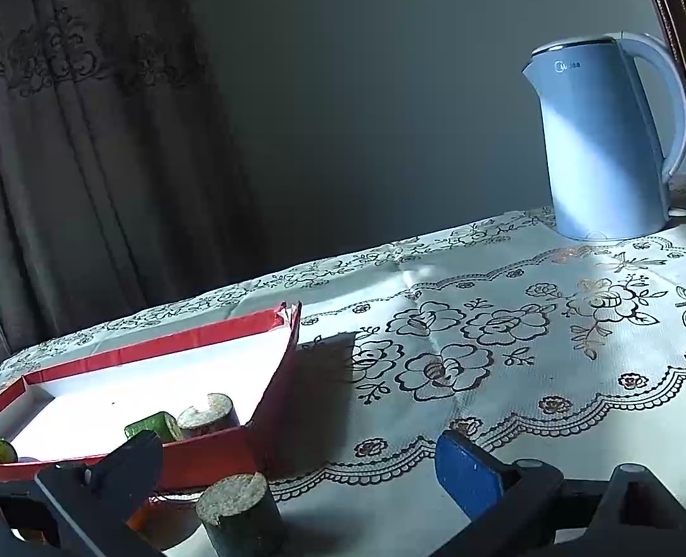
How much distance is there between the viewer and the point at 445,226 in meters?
1.326

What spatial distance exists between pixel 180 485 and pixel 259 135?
1.283 m

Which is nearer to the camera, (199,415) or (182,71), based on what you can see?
(199,415)

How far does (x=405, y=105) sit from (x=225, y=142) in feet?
1.801

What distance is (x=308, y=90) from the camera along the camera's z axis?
1.318 metres

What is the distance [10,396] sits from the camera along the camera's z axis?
0.396 meters

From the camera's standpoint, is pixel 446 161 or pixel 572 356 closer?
pixel 572 356

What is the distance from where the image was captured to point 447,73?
1227 mm

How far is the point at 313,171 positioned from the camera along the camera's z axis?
4.509 ft

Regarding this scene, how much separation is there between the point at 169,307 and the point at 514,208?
0.980 meters

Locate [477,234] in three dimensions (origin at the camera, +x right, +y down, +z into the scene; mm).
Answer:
(184, -62, 631)

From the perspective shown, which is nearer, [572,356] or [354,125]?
[572,356]

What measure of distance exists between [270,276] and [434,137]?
798 mm

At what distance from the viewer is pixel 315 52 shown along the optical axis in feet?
4.221

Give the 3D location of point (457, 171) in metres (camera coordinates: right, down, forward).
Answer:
(0.323, -0.303, 1.288)

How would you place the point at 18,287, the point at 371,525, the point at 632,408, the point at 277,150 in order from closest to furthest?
the point at 371,525 → the point at 632,408 → the point at 18,287 → the point at 277,150

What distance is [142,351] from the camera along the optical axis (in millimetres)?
420

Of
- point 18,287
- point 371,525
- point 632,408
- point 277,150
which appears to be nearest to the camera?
point 371,525

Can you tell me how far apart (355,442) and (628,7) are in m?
1.191

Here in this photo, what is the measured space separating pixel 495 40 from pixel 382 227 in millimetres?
647

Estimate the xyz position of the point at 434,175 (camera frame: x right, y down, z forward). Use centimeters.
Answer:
(25.8, -29.1, 130.4)

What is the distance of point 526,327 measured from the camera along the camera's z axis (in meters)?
0.330

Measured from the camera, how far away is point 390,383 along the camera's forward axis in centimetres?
30.6
